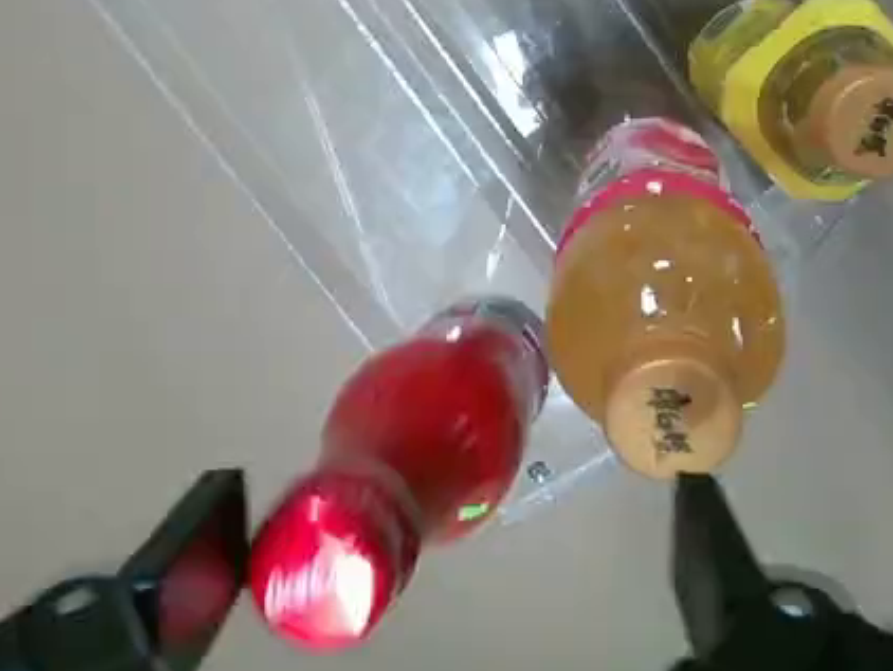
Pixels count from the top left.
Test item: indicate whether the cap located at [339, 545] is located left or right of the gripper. I'd say left.
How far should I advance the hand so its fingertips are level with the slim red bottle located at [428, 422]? Looks like 0.7 inches.
